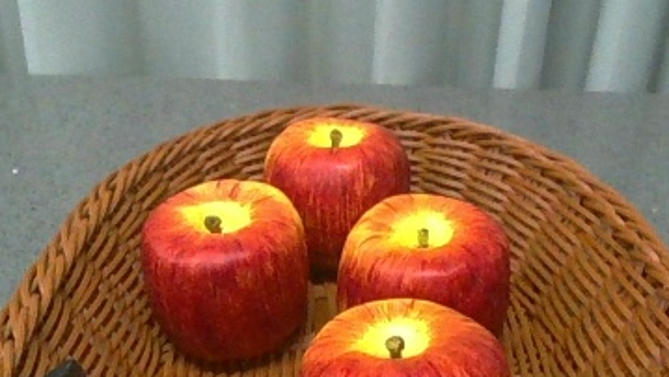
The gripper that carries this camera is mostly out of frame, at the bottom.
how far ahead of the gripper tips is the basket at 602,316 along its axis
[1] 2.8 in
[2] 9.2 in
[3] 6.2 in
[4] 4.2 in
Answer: [3] 6.2 in
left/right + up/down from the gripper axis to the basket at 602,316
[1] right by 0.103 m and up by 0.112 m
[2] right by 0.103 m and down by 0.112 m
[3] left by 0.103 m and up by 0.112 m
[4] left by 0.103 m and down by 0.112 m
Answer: [2] right by 0.103 m and down by 0.112 m
